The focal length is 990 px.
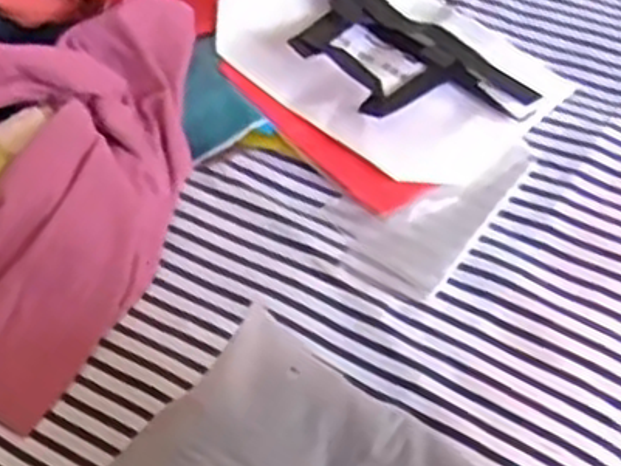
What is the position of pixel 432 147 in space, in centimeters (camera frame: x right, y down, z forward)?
(11.9, -8.2, 96.0)

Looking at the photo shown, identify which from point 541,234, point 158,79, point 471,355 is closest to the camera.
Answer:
point 471,355

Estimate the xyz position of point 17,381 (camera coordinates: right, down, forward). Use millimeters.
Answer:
(-242, 124, 828)

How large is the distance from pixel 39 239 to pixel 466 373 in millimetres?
372

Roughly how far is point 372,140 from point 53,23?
38.8cm

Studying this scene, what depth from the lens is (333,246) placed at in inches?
35.70

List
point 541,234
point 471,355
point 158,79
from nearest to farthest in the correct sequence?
1. point 471,355
2. point 541,234
3. point 158,79

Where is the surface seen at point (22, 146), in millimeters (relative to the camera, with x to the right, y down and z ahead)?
(-241, -72, 846)

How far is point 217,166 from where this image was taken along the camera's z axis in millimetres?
984

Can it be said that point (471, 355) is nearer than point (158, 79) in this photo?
Yes

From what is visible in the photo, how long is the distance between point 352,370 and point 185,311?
0.531ft

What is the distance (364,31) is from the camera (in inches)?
41.38

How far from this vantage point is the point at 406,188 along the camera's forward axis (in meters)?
0.933

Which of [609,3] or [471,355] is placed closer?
[471,355]

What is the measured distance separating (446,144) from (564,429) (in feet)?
1.057

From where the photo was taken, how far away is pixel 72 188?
852mm

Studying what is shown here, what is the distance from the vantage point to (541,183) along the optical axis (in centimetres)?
93.1

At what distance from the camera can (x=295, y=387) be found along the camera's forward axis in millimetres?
684

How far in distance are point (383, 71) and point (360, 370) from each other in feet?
1.161

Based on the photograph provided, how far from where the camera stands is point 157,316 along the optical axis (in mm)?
865

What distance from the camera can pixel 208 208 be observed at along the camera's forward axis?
0.958 metres

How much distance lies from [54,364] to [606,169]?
53.7 centimetres
